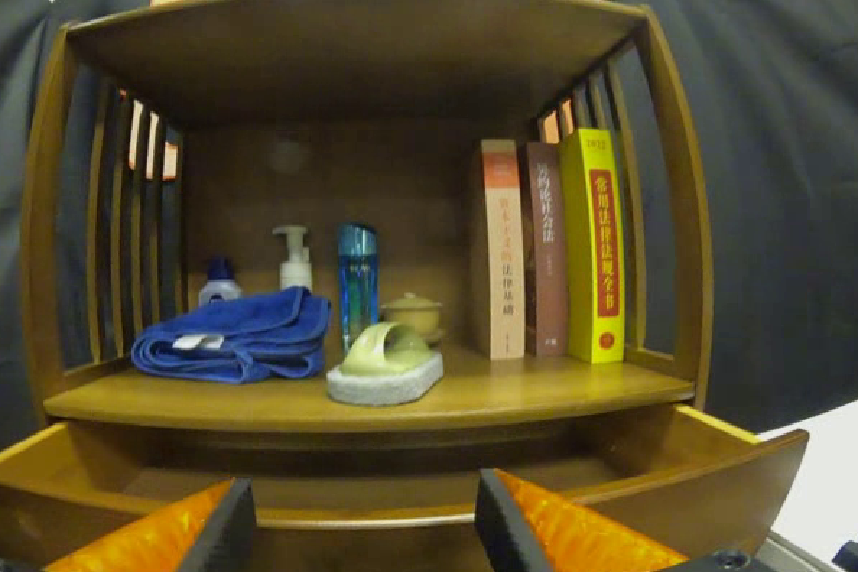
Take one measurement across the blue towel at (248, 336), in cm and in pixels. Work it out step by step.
Real size: about 20.2 cm
Edge pixels: (133, 347), (325, 330)
Apparent size = sqrt((325 - 133)^2 + (347 - 330)^2) = 193 px
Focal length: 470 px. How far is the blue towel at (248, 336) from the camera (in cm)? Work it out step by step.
Depth = focal length * real size / apparent size = 470 * 20.2 / 193 = 49.2 cm
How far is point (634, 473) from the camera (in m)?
0.364
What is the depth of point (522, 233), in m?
0.515
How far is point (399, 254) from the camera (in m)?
0.704
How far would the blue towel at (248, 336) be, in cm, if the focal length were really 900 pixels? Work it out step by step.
Depth = focal length * real size / apparent size = 900 * 20.2 / 193 = 94.2 cm
